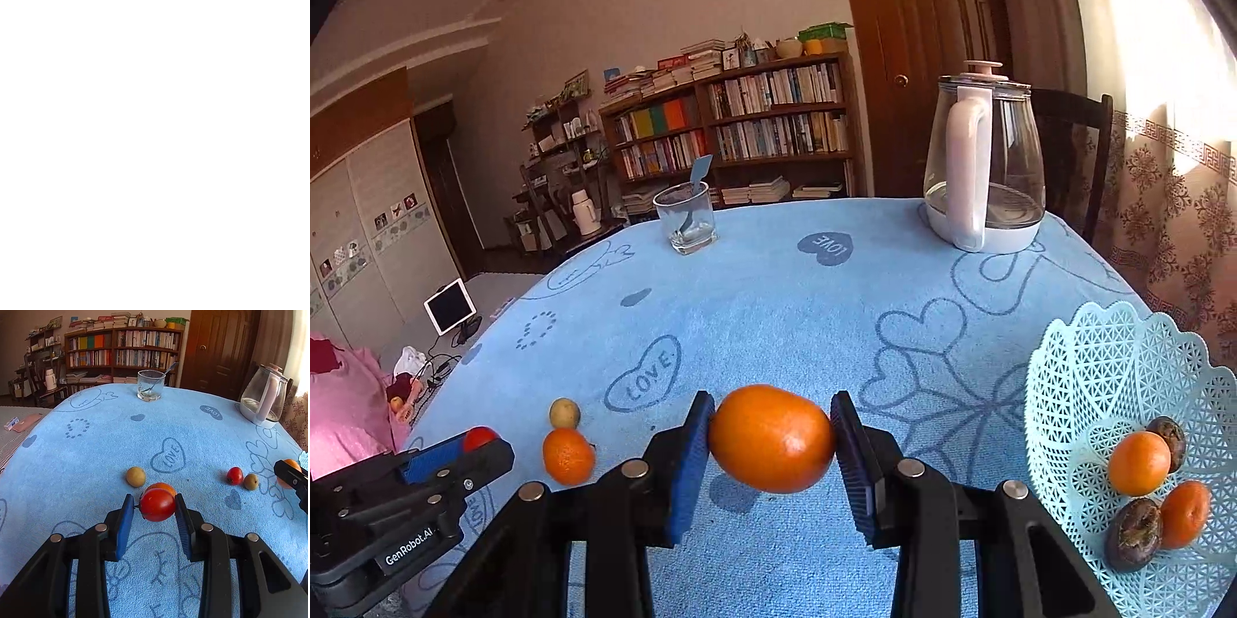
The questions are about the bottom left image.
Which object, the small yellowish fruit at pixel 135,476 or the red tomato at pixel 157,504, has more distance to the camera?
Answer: The small yellowish fruit.
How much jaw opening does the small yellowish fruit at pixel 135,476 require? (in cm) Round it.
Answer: 3 centimetres
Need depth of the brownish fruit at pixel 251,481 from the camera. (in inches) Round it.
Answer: Looks like 8 inches.
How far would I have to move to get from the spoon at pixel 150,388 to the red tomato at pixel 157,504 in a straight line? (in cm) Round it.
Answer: That's roughly 36 centimetres.
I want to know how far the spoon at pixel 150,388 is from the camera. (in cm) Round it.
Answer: The depth is 39 centimetres.
